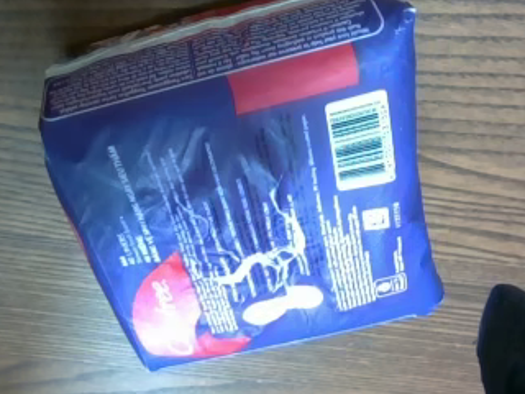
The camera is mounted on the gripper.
1. Ignore everything else; how wide is the pack at (227, 123)?
11.4 centimeters
2. Find the true width of the barcode at (358, 115).
1.8 centimeters
3. What's the 3D distance the pack at (227, 123) to the barcode at (358, 115)?
3.9 centimeters
4. Depth reading at the pack at (227, 123)?
16.0 centimeters
5. Where along the depth axis is the barcode at (358, 115), counting from the camera?
16.0 centimeters
